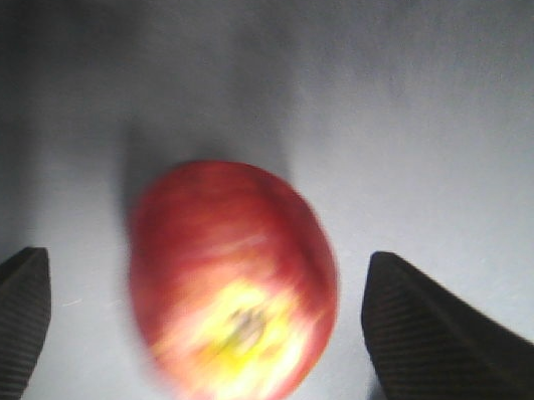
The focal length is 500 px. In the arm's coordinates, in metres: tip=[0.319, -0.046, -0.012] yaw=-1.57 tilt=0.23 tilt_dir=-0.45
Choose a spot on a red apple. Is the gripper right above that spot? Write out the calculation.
Red apple: at (233, 273)
Where the gripper would land: (205, 258)
Error right in the picture ≈ 0.008 m
Error up in the picture ≈ -0.004 m
Picture right, in the arm's axes = (cos(yaw), sin(yaw)) = (cos(-1.57), sin(-1.57)) = (0.001, -1.000)
Picture up, in the arm's axes = (-sin(yaw), cos(yaw)) = (1.000, 0.001)
Move = error right × picture right + error up × picture up = 0.008 × (0.001, -1.000) + (-0.004) × (1.000, 0.001) = (-0.004, -0.008) m
New position = tip + move = (0.319, -0.046) + (-0.004, -0.008) = (0.315, -0.054) m
Length of the move = √((-0.004)² + (-0.008)²) = 0.009 m
Lined up (within 0.02 m)? 0.009 < 0.02, so yes
